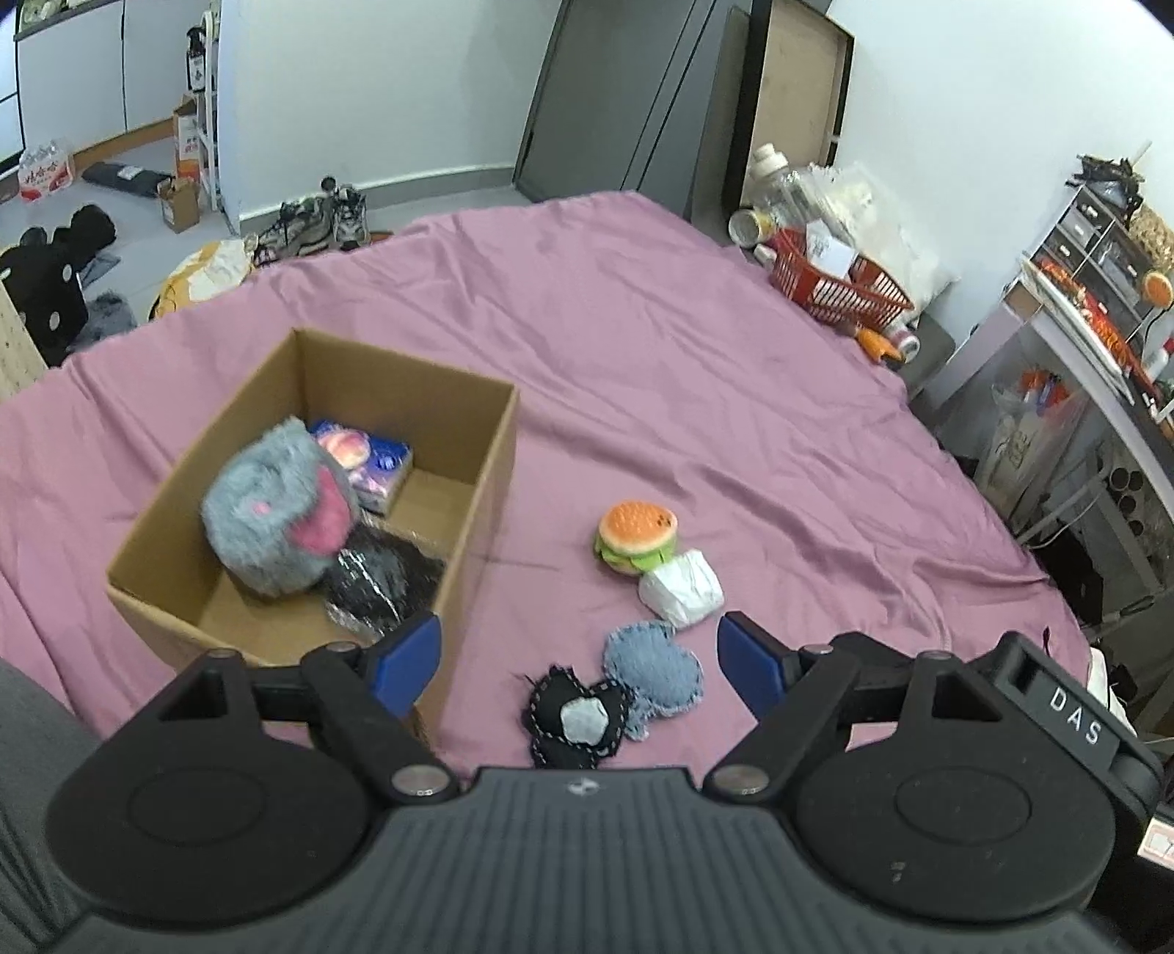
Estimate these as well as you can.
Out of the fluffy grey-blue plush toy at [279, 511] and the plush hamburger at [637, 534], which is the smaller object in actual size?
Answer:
plush hamburger
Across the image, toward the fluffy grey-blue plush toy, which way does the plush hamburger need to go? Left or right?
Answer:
left
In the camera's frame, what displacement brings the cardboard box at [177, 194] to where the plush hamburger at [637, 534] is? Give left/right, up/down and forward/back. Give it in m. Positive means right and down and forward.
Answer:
(1.090, 0.800, -0.655)
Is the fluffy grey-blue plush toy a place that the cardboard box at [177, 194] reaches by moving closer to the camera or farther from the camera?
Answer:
closer
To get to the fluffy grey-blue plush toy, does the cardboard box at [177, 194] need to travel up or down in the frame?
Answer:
down
